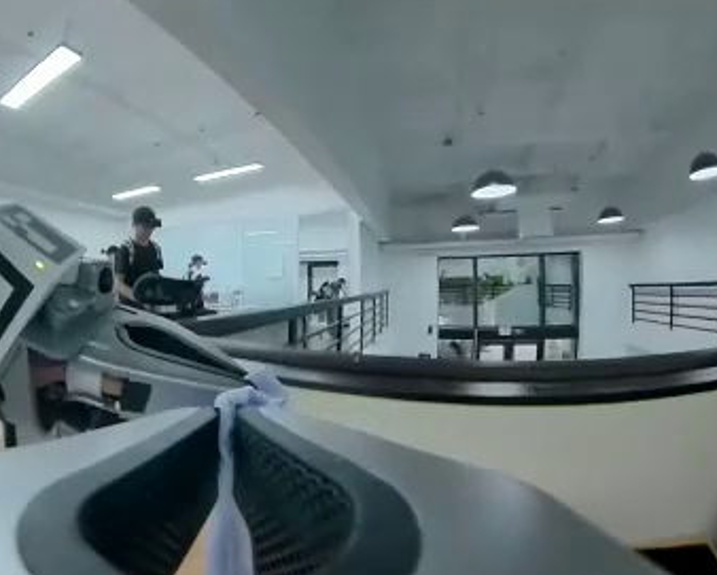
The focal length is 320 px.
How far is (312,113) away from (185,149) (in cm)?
399.3

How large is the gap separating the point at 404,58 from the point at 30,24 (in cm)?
387.2

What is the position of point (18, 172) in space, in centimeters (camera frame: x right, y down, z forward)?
(-549.8, -189.8, 308.5)

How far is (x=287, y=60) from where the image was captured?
1.557 meters

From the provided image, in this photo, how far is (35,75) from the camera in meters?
1.265

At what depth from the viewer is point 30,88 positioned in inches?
53.90

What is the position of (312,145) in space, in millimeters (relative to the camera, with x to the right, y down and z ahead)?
(-288, -1045, 2243)

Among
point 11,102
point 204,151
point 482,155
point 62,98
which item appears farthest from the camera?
point 482,155

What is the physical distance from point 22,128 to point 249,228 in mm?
4274

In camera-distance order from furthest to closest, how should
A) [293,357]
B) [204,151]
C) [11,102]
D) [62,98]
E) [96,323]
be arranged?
[204,151]
[62,98]
[11,102]
[293,357]
[96,323]

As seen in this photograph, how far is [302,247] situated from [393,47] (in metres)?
3.448

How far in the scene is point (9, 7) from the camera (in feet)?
3.281

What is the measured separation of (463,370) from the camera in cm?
51.6

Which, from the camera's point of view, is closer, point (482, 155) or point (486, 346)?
point (482, 155)

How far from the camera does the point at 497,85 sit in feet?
12.225

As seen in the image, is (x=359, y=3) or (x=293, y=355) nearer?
(x=293, y=355)

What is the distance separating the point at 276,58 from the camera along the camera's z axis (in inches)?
56.26

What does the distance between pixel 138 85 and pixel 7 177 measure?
313.8 cm

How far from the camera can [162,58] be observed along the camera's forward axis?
249.1 cm

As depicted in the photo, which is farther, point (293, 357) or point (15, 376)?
point (293, 357)

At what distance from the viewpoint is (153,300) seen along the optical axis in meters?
1.080

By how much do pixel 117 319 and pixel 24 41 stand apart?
401.8 cm

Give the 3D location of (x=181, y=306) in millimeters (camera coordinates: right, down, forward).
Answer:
(-693, 90, 1147)
